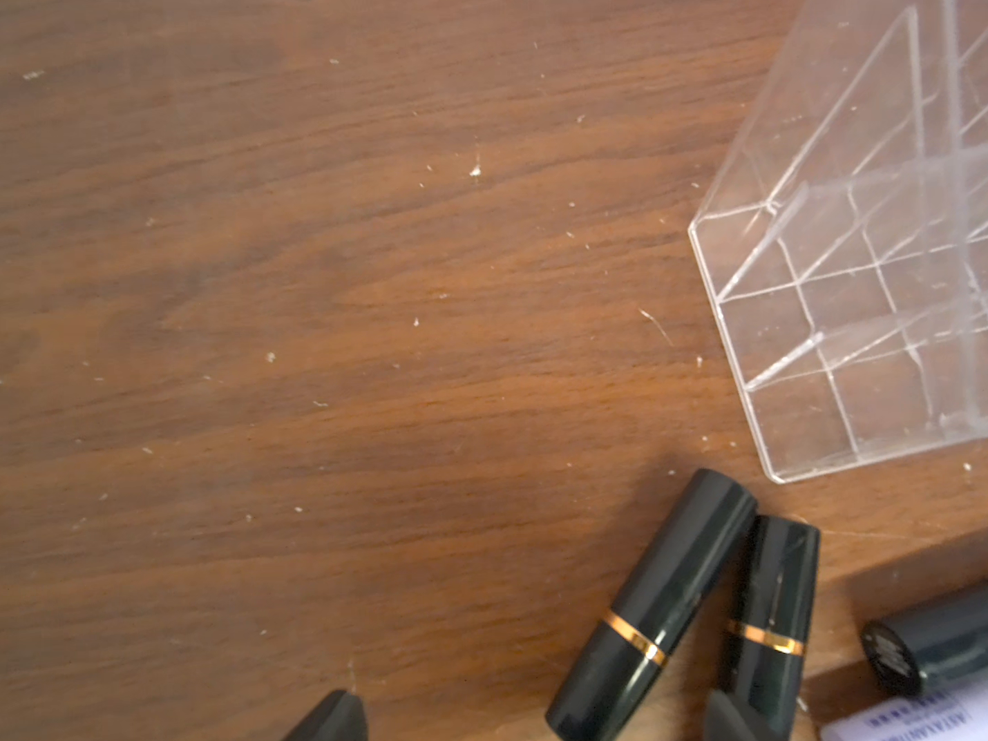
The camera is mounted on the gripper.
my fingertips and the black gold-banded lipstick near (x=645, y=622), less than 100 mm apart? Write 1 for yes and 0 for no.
1

